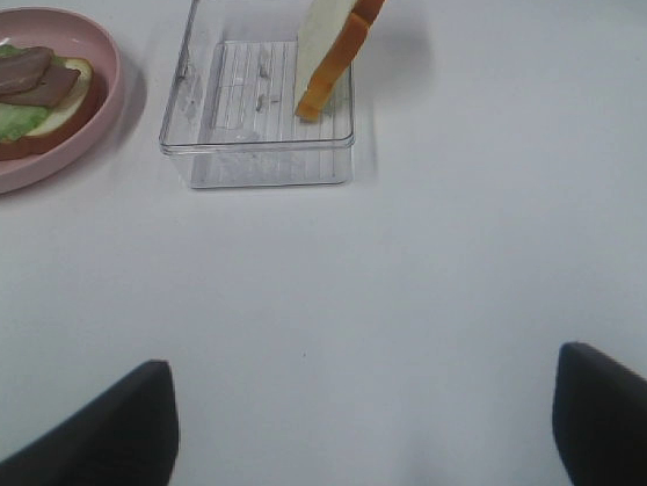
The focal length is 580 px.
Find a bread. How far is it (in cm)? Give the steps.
Pixel: (72, 113)
Edge pixels: (12, 158), (93, 72)
Apparent size = √((93 − 12)² + (158 − 72)²) = 118 px
Actual size ≈ 9.3 cm
Distance from the camera = focal length × actual size ÷ apparent size = 580 × 9.3 ÷ 118 = 45.7 cm
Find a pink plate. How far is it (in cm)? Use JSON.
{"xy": [70, 34], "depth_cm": 51.3}
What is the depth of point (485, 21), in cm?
53.7
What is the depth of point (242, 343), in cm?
36.0
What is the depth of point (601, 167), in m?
0.43
